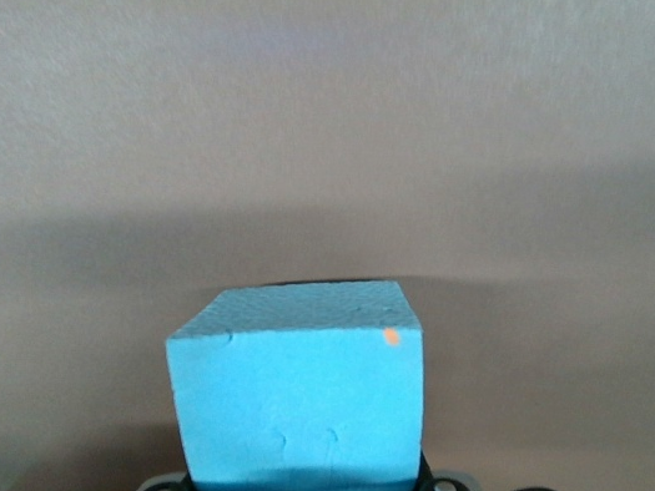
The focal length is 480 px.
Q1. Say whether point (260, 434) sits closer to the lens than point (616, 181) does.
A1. Yes

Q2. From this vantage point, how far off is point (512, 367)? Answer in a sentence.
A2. Point (512, 367) has a depth from the camera of 0.182 m.

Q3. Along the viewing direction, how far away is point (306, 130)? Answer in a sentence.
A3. Point (306, 130) appears at a camera distance of 0.170 m.

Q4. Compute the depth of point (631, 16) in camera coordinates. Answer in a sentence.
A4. The distance between the lens and point (631, 16) is 0.152 m.

